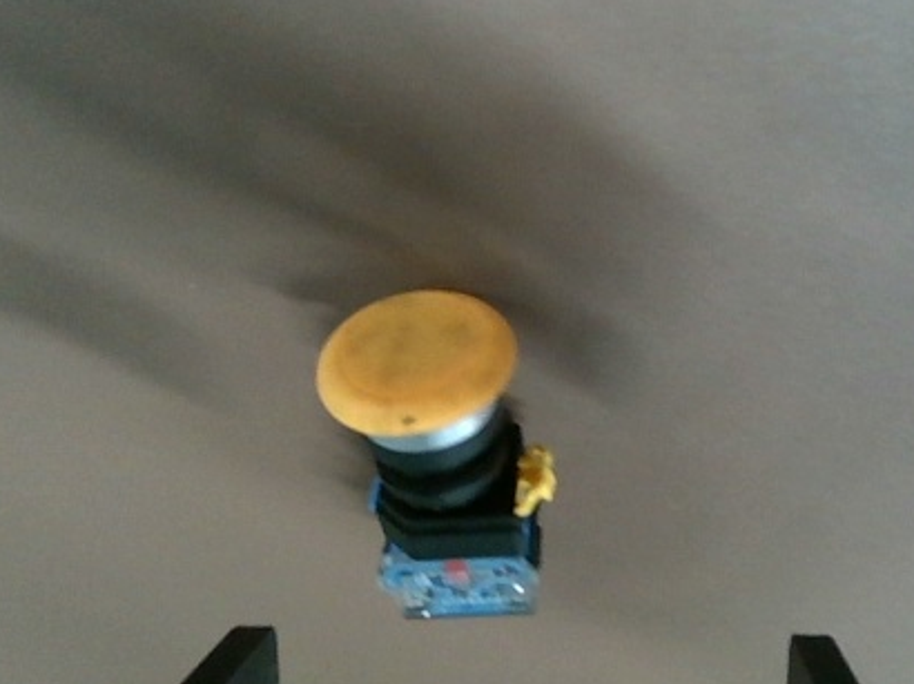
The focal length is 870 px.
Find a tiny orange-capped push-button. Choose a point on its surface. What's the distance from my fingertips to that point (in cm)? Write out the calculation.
Where the fingertips would meet: pixel (534, 683), depth ~ 16.4 cm
Tiny orange-capped push-button: pixel (420, 359), depth ~ 16.6 cm
Ahead = object depth - fingertip depth = 16.6 - 16.4 = 0.2 cm
Right of the fingertips ~ -2.2 cm
Down from the fingertips ~ -6.2 cm
Straight-line distance = sqrt(ahead**2 + right**2 + down**2) = sqrt(0.2**2 + (-2.2)**2 + (-6.2)**2) = 6.6 cm
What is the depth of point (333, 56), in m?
0.151
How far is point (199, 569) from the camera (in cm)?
24.2
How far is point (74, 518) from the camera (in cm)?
22.8
